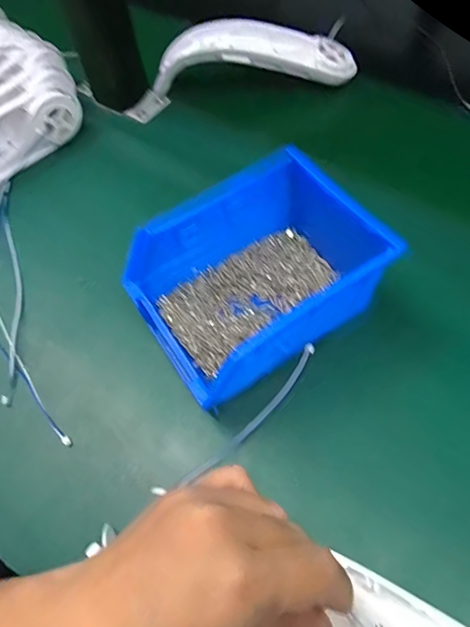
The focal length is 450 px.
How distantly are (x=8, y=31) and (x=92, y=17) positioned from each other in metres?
0.116

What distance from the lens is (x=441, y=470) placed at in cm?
26.1

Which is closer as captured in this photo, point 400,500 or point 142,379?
point 400,500

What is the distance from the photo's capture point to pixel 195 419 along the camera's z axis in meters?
0.279

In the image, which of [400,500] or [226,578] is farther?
[400,500]

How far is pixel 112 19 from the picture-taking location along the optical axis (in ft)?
1.296

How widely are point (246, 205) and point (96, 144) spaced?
0.683 feet

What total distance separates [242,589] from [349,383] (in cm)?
17.0

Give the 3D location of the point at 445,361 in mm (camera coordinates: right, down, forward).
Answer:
(142, 32, 301)

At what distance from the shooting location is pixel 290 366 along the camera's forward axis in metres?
0.288

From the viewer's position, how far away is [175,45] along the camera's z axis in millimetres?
451

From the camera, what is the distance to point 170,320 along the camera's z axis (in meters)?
0.298

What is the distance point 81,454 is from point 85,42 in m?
0.363

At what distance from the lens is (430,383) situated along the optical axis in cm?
29.1

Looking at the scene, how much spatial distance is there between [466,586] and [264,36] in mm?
467

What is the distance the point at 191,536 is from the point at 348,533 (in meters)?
0.131

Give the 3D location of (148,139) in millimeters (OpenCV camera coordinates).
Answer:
(-84, -169, 435)

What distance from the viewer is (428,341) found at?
0.310 meters

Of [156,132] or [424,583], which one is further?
[156,132]

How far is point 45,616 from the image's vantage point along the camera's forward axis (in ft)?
0.522

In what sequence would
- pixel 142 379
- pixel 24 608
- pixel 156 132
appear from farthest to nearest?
pixel 156 132 > pixel 142 379 > pixel 24 608

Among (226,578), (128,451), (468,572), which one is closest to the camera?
(226,578)

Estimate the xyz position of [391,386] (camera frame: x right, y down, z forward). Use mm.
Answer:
(102, 47, 290)
